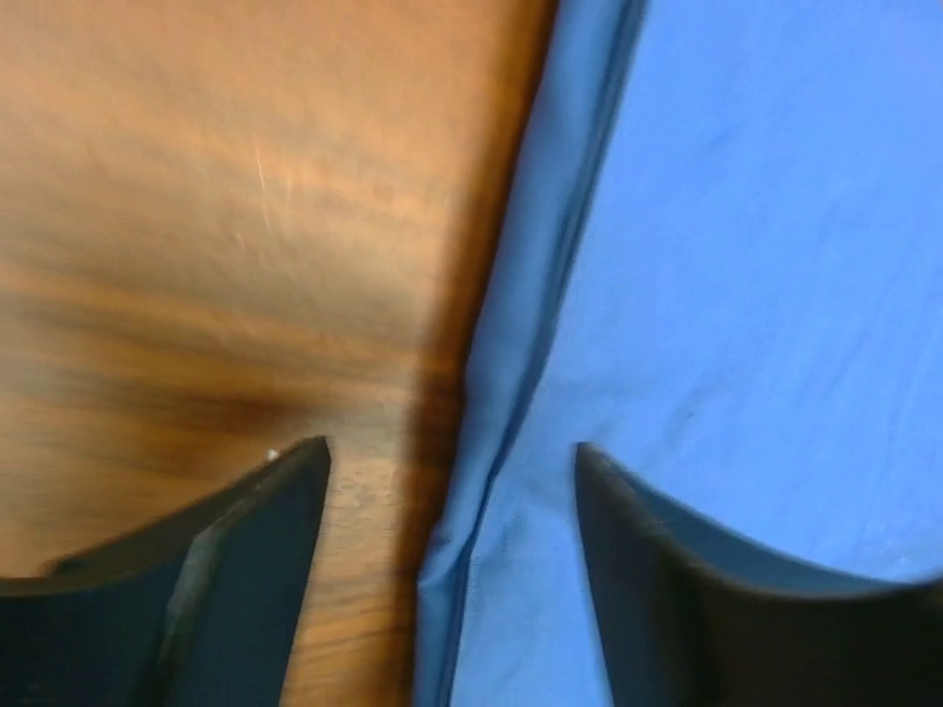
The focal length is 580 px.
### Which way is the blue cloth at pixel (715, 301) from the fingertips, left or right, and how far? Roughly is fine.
right 3 inches

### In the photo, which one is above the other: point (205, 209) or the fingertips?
point (205, 209)

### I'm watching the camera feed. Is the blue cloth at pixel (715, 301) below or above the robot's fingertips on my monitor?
above

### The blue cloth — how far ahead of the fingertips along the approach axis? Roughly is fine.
2 inches

